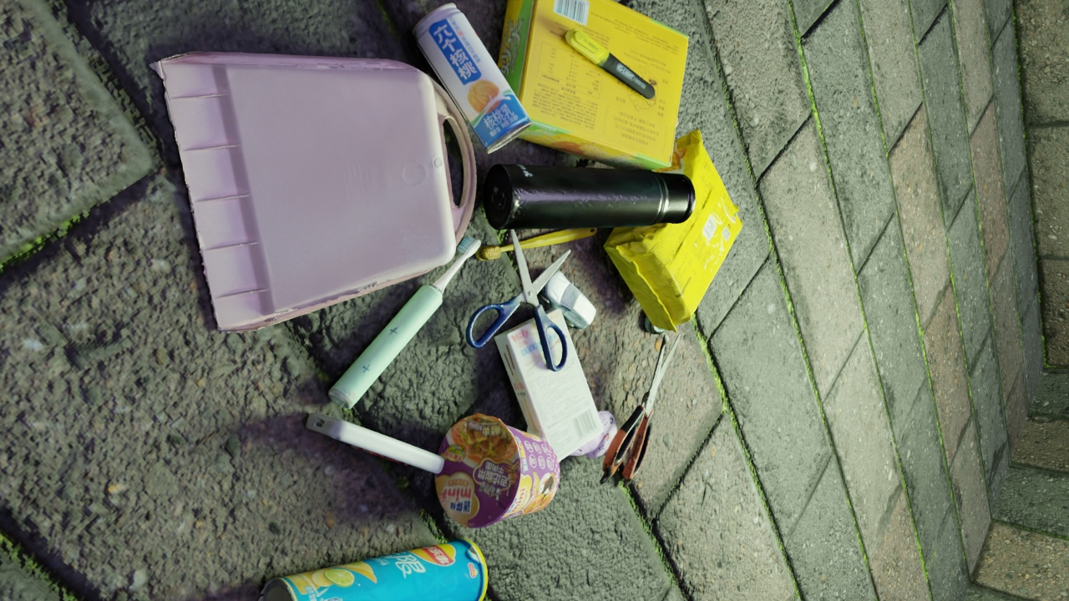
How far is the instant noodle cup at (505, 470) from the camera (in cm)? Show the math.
Opposite edges: (434, 475), (560, 475)
Physical span across the view ≈ 13.1 cm
Span in the image = 560 − 434 = 126 px
Focal length ≈ 770 px
Depth = focal length × physical span / span in the image = 770 × 13.1 / 126 = 80.1 cm
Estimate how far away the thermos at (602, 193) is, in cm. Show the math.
Opposite edges: (482, 197), (695, 197)
Physical span across the view ≈ 23.8 cm
Span in the image = 695 − 482 = 213 px
Depth = focal length × physical span / span in the image = 770 × 23.8 / 213 = 86.0 cm
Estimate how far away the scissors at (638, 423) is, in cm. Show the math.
Opposite edges: (676, 332), (605, 482)
Physical span across the view ≈ 21.3 cm
Span in the image = √((676 − 605)² + (482 − 332)²) = 166 px
Depth = focal length × physical span / span in the image = 770 × 21.3 / 166 = 98.8 cm
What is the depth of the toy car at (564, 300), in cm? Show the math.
Opposite edges: (546, 282), (590, 324)
Physical span across the view ≈ 7.1 cm
Span in the image = √((590 − 546)² + (324 − 282)²) = 61 px
Depth = focal length × physical span / span in the image = 770 × 7.1 / 61 = 89.6 cm
